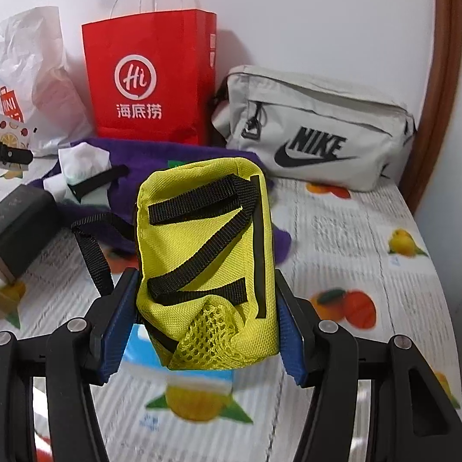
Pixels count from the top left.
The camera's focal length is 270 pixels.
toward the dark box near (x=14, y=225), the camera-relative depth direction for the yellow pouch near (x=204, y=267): farther
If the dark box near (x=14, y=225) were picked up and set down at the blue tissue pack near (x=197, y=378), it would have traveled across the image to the right.
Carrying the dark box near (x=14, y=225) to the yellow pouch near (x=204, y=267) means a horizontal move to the right in the frame.
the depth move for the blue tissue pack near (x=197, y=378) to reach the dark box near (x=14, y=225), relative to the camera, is farther
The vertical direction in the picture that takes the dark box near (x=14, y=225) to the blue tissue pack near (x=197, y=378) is down.
